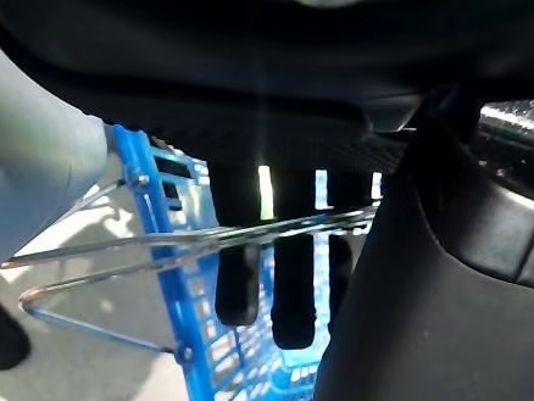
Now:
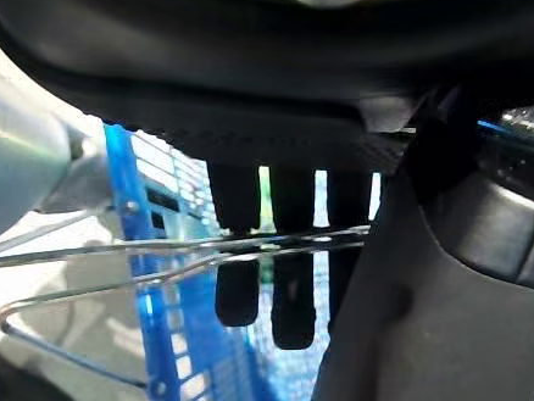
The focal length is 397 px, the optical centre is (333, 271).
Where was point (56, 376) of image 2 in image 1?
[11, 295]
